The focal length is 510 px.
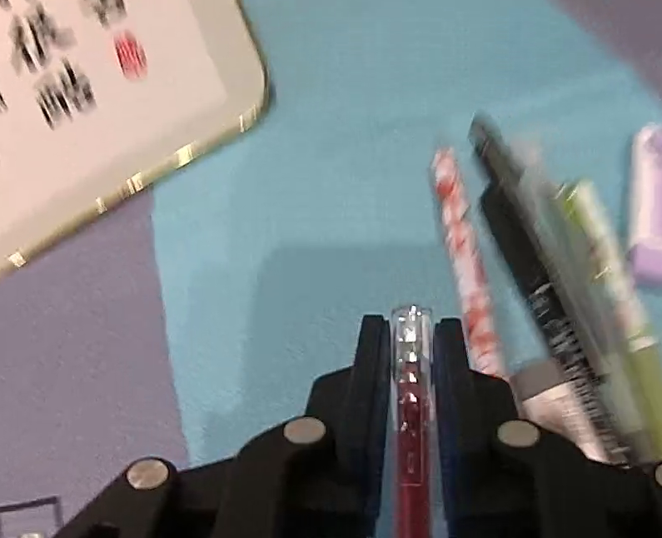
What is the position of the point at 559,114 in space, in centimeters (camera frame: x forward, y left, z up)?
(21.4, -10.6, 7.2)

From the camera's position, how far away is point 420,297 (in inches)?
7.17

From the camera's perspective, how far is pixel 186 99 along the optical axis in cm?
22.4

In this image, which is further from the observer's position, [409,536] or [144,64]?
[144,64]

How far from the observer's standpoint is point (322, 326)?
0.184 metres

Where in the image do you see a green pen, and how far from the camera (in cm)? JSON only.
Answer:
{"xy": [616, 295], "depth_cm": 15.8}

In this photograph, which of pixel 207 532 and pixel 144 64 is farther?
pixel 144 64

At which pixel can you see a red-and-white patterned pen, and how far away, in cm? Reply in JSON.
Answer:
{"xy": [466, 236], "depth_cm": 18.1}

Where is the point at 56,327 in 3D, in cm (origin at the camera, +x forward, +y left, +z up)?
(20.4, 12.3, -2.9)

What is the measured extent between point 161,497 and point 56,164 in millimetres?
193

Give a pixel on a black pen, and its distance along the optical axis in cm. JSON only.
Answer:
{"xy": [525, 245], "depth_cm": 17.5}

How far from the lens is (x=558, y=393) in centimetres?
14.5

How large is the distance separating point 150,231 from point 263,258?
0.194ft

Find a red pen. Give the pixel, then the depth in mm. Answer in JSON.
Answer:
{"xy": [414, 453], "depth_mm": 115}

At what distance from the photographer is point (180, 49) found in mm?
213

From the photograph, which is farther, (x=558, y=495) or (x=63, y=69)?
(x=63, y=69)

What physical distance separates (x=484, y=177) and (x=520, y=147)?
0.080 feet

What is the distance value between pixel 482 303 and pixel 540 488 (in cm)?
10.6

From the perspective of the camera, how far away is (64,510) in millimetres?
162

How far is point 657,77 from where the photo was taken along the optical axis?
216 millimetres

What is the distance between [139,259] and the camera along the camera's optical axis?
215 millimetres

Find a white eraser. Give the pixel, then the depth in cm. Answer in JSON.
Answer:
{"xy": [550, 395], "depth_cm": 14.6}
